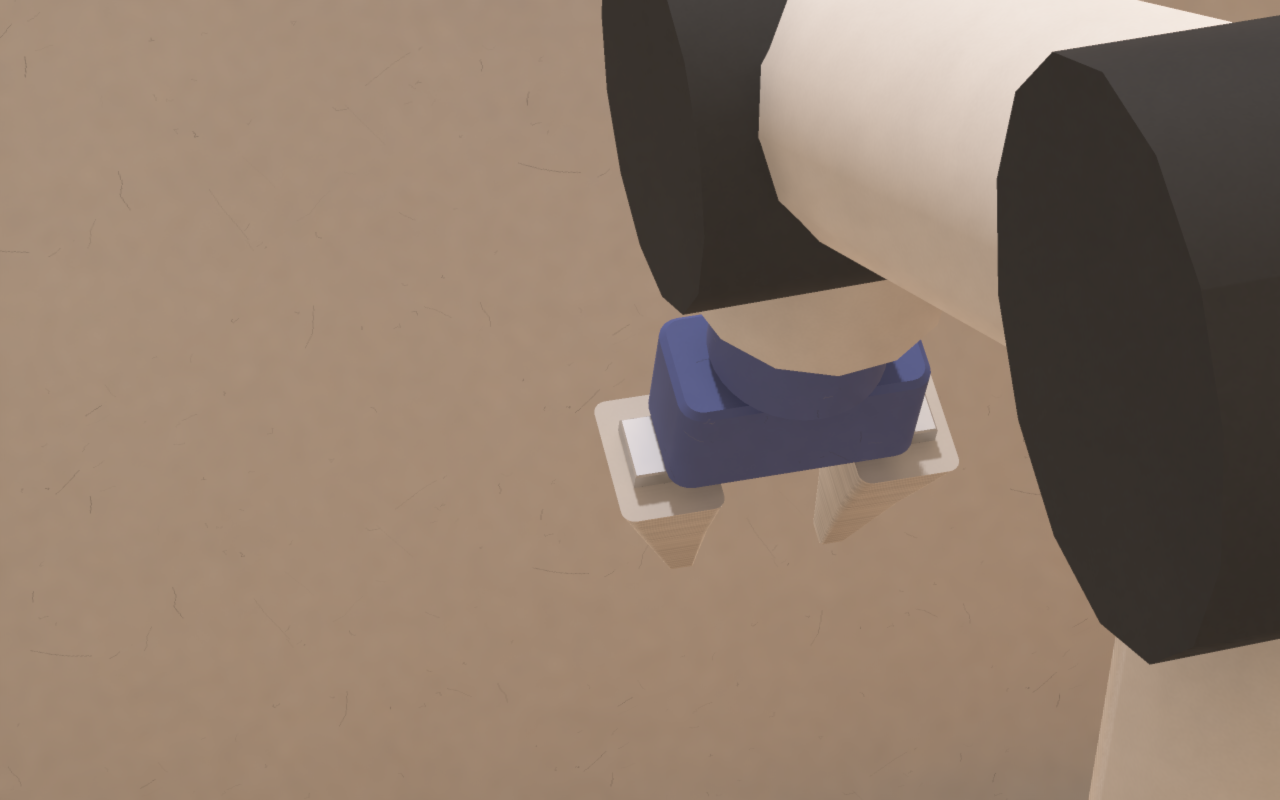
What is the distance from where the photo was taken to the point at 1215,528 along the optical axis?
1.521ft

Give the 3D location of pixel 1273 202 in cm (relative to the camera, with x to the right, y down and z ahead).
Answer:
(8.6, -2.7, 46.0)

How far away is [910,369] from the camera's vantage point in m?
0.887

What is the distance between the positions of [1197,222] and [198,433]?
0.697m

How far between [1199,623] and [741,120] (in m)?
0.289

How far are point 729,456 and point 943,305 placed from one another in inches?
9.20

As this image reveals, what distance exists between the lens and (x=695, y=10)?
0.747 m

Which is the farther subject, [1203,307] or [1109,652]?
[1109,652]

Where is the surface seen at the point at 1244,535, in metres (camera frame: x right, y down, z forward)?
(0.083, 0.019, 0.463)

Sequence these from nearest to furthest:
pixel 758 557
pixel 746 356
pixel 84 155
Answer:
1. pixel 746 356
2. pixel 84 155
3. pixel 758 557

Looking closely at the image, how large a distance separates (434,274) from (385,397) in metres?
0.052

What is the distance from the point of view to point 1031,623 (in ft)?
4.165

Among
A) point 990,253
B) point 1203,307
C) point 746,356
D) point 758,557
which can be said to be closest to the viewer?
point 1203,307

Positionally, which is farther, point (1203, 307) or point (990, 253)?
point (990, 253)

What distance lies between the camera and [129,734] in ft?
3.927

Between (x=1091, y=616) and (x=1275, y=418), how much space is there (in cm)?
82.7

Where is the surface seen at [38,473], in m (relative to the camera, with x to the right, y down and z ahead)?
(-0.198, 0.024, 1.112)

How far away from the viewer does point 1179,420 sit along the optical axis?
47.0cm

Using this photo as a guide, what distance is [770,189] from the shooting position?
750mm

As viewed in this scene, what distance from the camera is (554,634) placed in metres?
1.215

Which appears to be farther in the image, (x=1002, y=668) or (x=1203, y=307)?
(x=1002, y=668)

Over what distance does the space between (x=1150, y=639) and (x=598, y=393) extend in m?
0.656

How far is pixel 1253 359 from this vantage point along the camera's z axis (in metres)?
0.455
